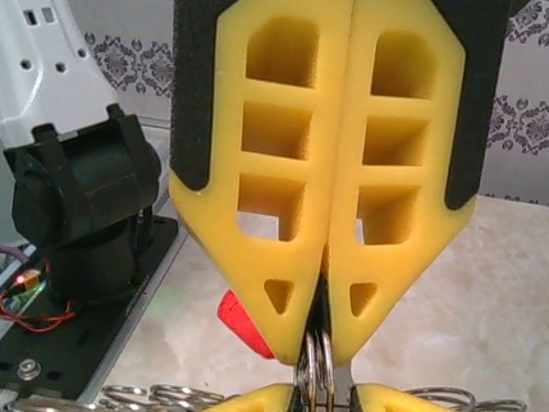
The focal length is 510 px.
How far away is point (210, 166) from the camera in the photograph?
0.078 metres

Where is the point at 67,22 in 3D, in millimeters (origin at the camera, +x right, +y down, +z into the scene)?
(-126, -113, 324)

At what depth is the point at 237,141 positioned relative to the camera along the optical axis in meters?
0.078

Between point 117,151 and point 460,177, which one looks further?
point 117,151

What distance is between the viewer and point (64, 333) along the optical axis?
0.376 meters

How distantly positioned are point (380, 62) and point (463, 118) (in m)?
0.017

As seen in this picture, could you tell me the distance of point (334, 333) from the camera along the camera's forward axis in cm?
8.4

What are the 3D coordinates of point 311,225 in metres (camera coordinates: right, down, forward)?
(0.006, 0.003, 0.081)

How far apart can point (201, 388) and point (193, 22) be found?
31.7 centimetres

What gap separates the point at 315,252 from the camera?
0.082 m

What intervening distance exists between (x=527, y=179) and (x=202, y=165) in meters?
0.649

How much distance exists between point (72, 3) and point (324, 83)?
640mm

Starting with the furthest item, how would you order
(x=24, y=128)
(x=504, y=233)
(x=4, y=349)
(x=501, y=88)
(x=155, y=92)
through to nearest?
(x=155, y=92)
(x=501, y=88)
(x=504, y=233)
(x=4, y=349)
(x=24, y=128)

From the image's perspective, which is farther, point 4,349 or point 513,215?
point 513,215

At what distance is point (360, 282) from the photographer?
8.4 centimetres

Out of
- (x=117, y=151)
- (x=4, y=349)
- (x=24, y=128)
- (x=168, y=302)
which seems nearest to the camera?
(x=24, y=128)

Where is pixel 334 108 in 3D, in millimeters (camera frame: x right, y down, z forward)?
(9, -15, 78)

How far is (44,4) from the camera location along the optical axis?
313 mm

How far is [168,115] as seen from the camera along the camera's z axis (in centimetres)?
67.9

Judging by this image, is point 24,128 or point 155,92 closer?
point 24,128

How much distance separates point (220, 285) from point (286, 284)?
0.356 meters

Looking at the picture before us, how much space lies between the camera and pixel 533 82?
0.566 metres

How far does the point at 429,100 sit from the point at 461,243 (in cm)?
46.0
